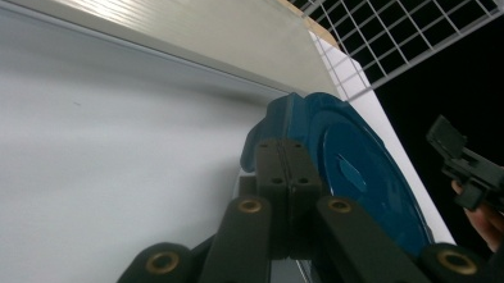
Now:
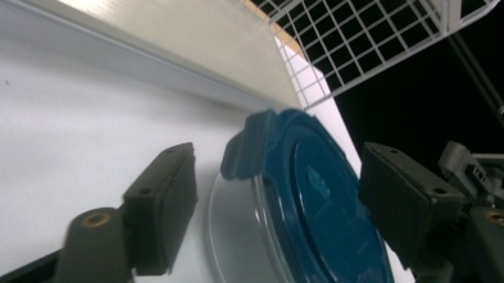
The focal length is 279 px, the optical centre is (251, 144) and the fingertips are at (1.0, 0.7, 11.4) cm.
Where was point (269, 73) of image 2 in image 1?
[306, 68]
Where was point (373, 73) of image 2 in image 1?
[420, 60]
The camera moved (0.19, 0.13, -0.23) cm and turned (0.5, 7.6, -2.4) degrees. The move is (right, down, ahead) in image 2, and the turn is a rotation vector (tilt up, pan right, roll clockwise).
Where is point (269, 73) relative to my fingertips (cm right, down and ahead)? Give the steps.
Same point in image 1: (306, 68)
Lens distortion: small
With the camera's turn undone = (306, 68) rotated by (-0.5, -7.6, 2.4) degrees = (271, 73)
Parallax in x = 271 - 269 = 2 px, too small to triangulate
Estimated depth ~ 33.3 cm
Right of the camera = (x - centre x) * depth / focal length = (269 - 251) * 33.3 / 279 = 2.1 cm
Down from the camera = (y - centre y) * depth / focal length = (73 - 144) * 33.3 / 279 = -8.5 cm
From the fingertips = (right, down, depth) - fingertips = (2.1, -8.5, 33.3) - (1.0, 0.7, 11.4) = (1.1, -9.2, 21.9) cm
Between the fingers? no
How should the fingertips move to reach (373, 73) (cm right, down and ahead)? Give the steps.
Same point in image 1: (420, 60)
Lens distortion: small
With the camera's turn undone = (420, 60) rotated by (-0.5, -7.6, 2.4) degrees = (376, 74)
Parallax in x = 376 - 373 = 3 px, too small to triangulate
Estimated depth ~ 32.7 cm
Right of the camera = (x - centre x) * depth / focal length = (373 - 251) * 32.7 / 279 = 14.3 cm
Down from the camera = (y - centre y) * depth / focal length = (73 - 144) * 32.7 / 279 = -8.3 cm
From the fingertips = (right, down, depth) - fingertips = (14.3, -8.3, 32.7) - (1.0, 0.7, 11.4) = (13.3, -9.0, 21.3) cm
Between the fingers? no
